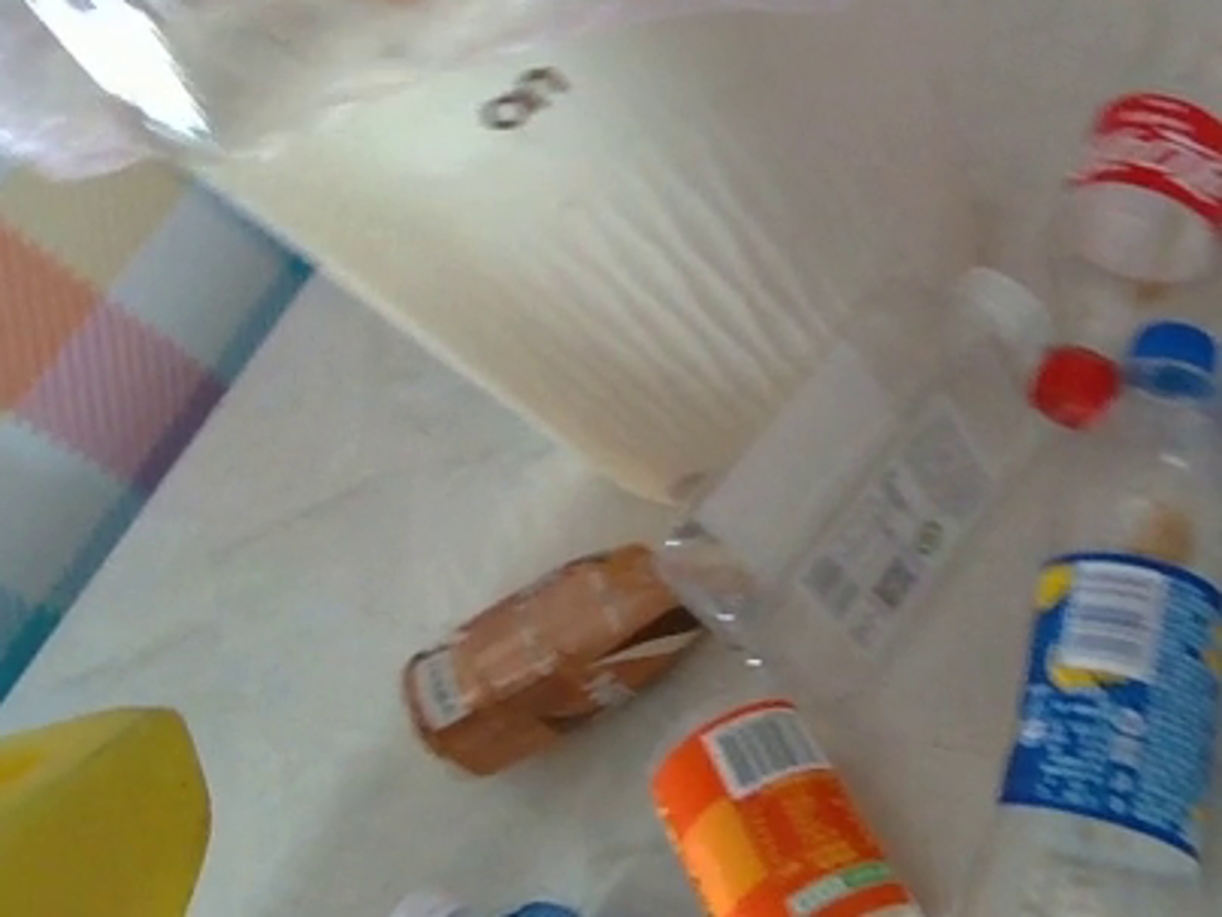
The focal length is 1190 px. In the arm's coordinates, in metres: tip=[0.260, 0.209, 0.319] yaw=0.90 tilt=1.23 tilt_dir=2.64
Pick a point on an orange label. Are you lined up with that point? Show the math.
Orange label: pixel (781, 857)
Where the gripper would land if it went straight down: below the picture
Error right in the picture ≈ -0.115 m
Error up in the picture ≈ 0.079 m
Picture right, in the arm's axes = (cos(yaw), sin(yaw)) = (cos(0.90), sin(0.90)) = (0.622, 0.783)
Picture up, in the arm's axes = (-sin(yaw), cos(yaw)) = (-0.783, 0.622)
Move = error right × picture right + error up × picture up = -0.115 × (0.622, 0.783) + 0.079 × (-0.783, 0.622) = (-0.133, -0.041) m
Goal = tip + move = (0.260, 0.209) + (-0.133, -0.041) = (0.127, 0.168) m
Distance to move = √((-0.133)² + (-0.041)²) = 0.139 m
Lined up (within 0.02 m)? 0.139 ≥ 0.02, so no
